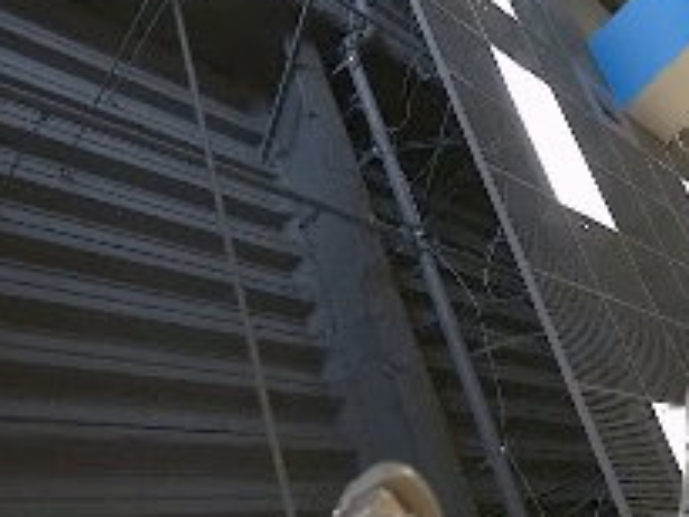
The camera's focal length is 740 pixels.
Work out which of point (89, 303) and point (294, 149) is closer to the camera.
Point (89, 303)
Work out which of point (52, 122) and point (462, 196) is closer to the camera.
Point (52, 122)
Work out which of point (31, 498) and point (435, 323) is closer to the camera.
Point (31, 498)
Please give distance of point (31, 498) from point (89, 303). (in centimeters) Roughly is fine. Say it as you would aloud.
Sixty-six centimetres
